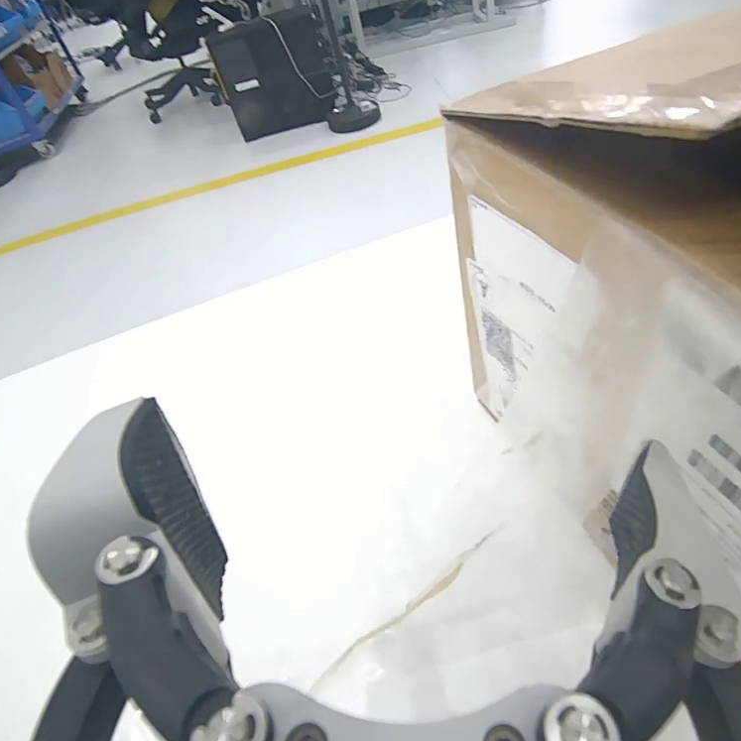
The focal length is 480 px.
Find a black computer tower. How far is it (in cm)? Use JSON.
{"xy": [275, 69], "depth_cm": 211.6}
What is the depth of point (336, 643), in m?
0.230
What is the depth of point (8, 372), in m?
1.497
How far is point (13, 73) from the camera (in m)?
2.552
